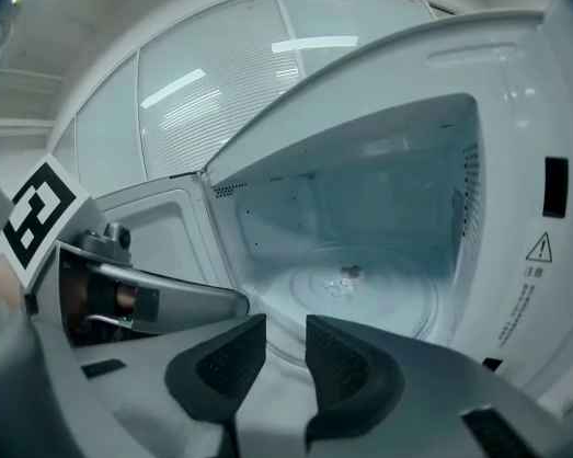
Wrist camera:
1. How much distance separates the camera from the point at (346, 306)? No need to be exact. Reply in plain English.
From the lens, the point at (346, 306) is about 19cm away.
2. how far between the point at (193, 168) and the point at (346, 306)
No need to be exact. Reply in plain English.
distance from the point at (193, 168) to the point at (346, 306) is roughly 99cm
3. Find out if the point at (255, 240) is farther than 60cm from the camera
Nope.
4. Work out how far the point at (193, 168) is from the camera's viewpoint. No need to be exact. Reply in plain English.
The camera depth at the point at (193, 168) is 84cm.
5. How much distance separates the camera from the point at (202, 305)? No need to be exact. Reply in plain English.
The image puts the point at (202, 305) at a depth of 9cm.
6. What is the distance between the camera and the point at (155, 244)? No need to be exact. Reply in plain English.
The camera depth at the point at (155, 244) is 21cm.
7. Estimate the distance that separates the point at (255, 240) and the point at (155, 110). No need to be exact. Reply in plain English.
The distance from the point at (255, 240) to the point at (155, 110) is 119cm.
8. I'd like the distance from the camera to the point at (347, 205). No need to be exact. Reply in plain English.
The z-distance from the camera to the point at (347, 205) is 36cm.
